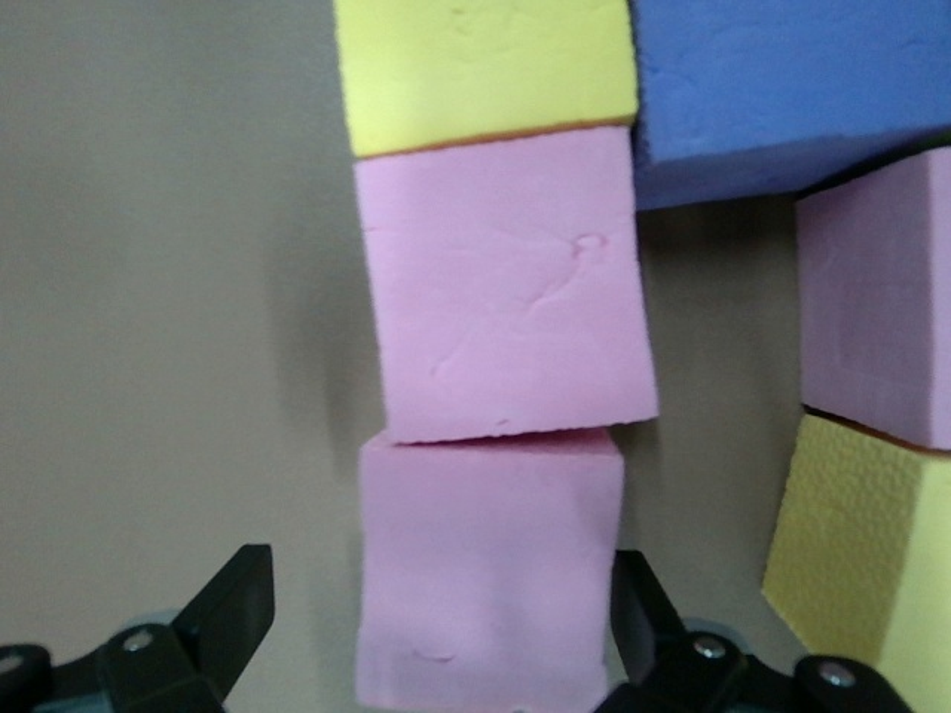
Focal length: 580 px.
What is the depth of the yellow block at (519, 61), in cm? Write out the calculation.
Physical size ≈ 6.0 cm
Edges: (342, 80), (633, 49)
Apparent size = √((633 - 342)² + (80 - 49)²) = 293 px
Depth = focal length · physical size / apparent size = 580 · 6.0 / 293 = 11.9 cm
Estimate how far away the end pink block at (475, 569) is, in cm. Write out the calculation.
Physical size ≈ 5.5 cm
Edges: (363, 568), (609, 572)
Apparent size = √((609 - 363)² + (572 - 568)²) = 246 px
Depth = focal length · physical size / apparent size = 580 · 5.5 / 246 = 13.0 cm
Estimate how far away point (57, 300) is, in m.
0.197
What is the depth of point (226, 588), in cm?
12.6
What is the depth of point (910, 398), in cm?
12.6
